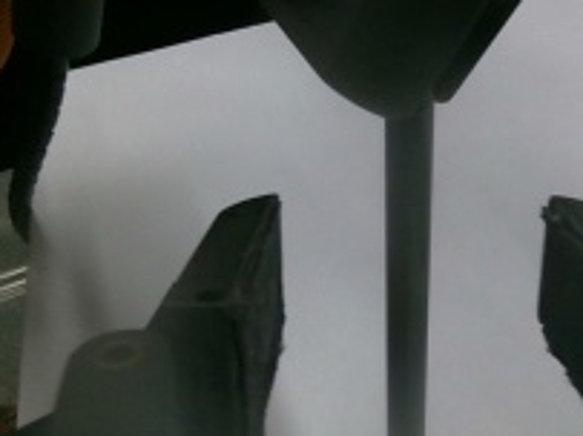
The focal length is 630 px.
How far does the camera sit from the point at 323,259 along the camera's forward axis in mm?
275

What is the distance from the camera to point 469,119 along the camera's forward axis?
1.113ft

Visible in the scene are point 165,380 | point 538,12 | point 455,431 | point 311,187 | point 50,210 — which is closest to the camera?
point 165,380

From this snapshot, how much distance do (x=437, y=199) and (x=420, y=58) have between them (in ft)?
0.726

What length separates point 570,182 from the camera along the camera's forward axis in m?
0.283

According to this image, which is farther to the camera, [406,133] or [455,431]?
[455,431]

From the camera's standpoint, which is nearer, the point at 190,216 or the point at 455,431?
the point at 455,431

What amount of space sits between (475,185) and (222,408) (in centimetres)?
24.2

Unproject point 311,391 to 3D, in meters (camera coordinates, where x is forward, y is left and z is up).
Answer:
(0.225, -0.008, -0.062)

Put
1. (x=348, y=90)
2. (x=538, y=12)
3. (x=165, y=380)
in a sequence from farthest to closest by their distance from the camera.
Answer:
(x=538, y=12) > (x=348, y=90) > (x=165, y=380)

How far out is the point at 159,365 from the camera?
6.6 cm

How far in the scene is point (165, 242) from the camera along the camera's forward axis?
1.005 feet

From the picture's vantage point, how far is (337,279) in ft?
0.869

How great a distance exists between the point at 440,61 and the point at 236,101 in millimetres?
334

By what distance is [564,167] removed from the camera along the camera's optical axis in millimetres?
291

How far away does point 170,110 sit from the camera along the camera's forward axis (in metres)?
0.409

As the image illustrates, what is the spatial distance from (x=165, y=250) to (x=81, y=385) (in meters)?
0.239

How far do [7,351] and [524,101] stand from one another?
3.444 ft

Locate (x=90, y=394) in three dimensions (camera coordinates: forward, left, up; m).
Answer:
(0.064, 0.019, -0.017)

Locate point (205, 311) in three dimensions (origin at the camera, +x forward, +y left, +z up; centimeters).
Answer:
(7.3, 1.0, -1.1)

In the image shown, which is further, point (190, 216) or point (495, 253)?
point (190, 216)

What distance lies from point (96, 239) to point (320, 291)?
4.86 inches

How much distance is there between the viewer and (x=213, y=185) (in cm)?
33.6
